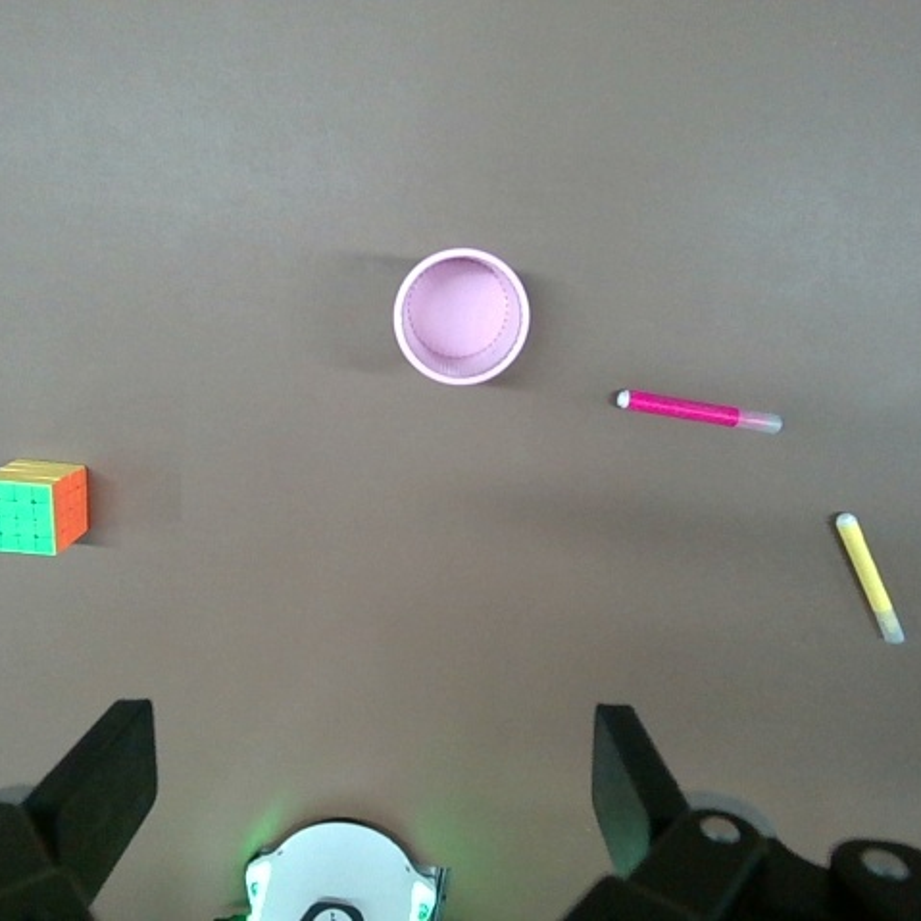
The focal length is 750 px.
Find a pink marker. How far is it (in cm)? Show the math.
Location: (698, 410)
Endpoints: (614, 397), (781, 425)
Span in the image = √((781 − 614)² + (425 − 397)²) = 169 px
Actual span ≈ 14.2 cm
Depth = focal length × actual span / span in the image = 750 × 14.2 / 169 = 63.0 cm
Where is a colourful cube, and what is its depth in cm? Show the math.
Location: (33, 506)
Endpoints: (33, 460), (33, 554)
Span in the image = 554 − 460 = 94 px
Actual span ≈ 8.0 cm
Depth = focal length × actual span / span in the image = 750 × 8.0 / 94 = 63.8 cm
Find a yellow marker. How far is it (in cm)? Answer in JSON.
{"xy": [871, 575], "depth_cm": 63.5}
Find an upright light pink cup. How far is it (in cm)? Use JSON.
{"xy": [406, 318], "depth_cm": 53.4}
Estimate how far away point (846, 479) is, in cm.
62.2
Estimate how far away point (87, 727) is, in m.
0.71
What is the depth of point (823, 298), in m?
0.58
